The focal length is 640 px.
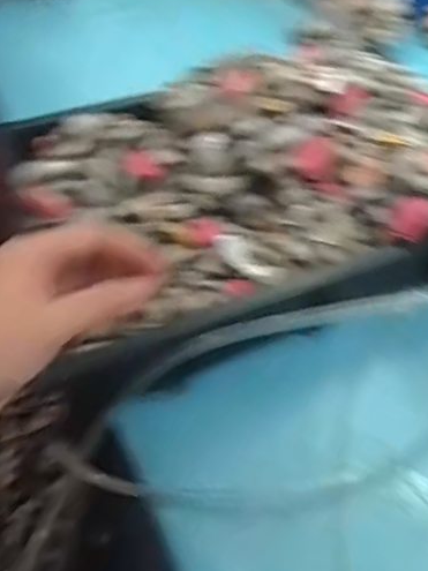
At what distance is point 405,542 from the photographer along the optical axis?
480 millimetres

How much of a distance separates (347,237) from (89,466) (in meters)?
0.286

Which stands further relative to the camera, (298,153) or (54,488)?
(54,488)

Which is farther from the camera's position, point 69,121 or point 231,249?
point 69,121

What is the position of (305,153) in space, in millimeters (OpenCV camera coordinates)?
(85, -124, 594)

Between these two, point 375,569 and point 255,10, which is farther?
point 255,10

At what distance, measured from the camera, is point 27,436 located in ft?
3.590

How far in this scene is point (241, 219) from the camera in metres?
0.630

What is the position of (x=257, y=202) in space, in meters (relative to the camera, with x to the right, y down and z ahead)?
(0.043, -0.082, 0.629)

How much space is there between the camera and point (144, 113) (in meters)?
0.682

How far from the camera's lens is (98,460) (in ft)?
1.905

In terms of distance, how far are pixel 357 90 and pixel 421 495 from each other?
1.207ft

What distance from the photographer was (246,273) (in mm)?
578

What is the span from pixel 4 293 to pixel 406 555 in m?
0.331

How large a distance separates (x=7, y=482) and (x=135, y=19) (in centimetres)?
77.9

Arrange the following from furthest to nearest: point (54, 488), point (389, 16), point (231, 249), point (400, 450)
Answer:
point (54, 488)
point (389, 16)
point (231, 249)
point (400, 450)

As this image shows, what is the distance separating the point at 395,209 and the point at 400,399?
0.161 meters

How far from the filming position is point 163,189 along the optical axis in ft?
2.093

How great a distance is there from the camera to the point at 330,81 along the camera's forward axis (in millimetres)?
607

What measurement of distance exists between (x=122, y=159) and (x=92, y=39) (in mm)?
646

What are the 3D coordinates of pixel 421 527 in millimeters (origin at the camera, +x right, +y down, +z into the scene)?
(154, 177, 484)

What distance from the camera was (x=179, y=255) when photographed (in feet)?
2.002

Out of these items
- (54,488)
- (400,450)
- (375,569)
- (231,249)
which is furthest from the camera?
(54,488)
